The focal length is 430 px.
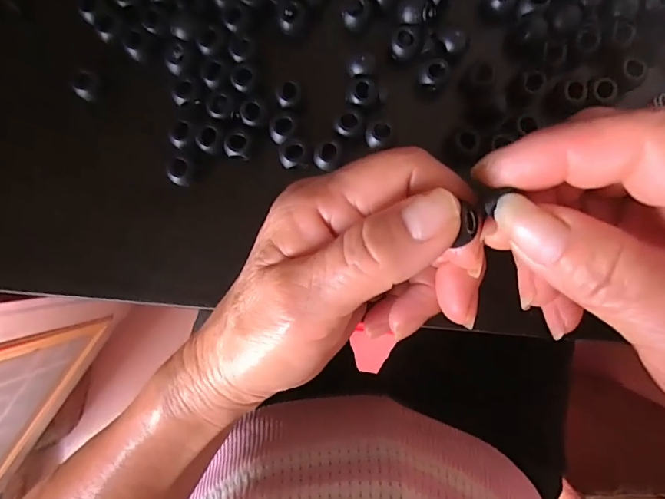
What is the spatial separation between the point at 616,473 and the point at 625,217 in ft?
1.542

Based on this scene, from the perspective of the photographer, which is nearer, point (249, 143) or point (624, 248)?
point (624, 248)

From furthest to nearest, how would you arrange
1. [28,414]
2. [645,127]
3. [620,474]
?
[28,414], [620,474], [645,127]

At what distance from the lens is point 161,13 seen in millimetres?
211

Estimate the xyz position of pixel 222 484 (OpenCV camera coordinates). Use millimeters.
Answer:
(-77, 164, 304)

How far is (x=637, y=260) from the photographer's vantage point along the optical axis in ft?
0.368

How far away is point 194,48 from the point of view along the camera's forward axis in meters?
0.211

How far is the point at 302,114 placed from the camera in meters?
0.211

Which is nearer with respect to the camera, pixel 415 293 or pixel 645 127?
pixel 645 127

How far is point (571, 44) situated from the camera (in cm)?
20.3

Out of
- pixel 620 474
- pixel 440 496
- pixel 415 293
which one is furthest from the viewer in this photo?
pixel 620 474

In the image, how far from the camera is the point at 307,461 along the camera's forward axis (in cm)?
28.6

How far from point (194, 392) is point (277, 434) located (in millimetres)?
165

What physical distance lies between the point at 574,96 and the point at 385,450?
9.15 inches

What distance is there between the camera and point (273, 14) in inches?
8.33

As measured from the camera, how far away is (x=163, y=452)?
178 millimetres

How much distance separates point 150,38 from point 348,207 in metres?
0.146

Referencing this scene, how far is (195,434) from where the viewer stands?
18.0cm

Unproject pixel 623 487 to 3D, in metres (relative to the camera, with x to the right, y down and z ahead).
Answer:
(0.313, 0.256, 0.467)

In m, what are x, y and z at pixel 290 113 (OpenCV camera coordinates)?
(-0.020, -0.066, 0.209)

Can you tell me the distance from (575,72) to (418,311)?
0.137 m

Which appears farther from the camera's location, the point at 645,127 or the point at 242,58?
the point at 242,58

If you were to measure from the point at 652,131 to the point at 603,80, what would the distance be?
0.115 metres
